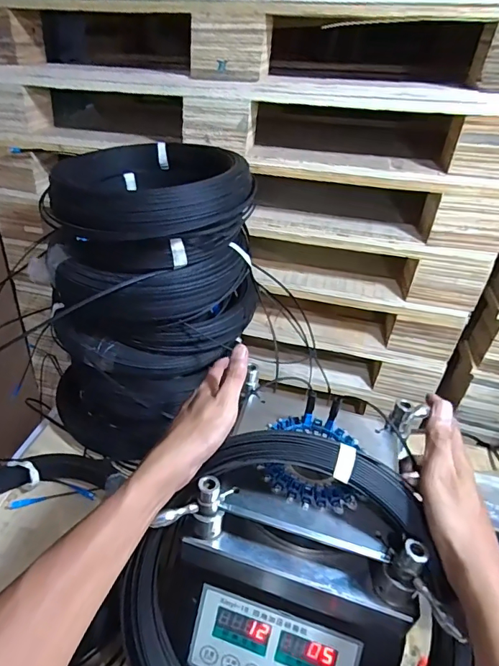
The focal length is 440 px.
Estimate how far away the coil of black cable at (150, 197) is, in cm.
68.8
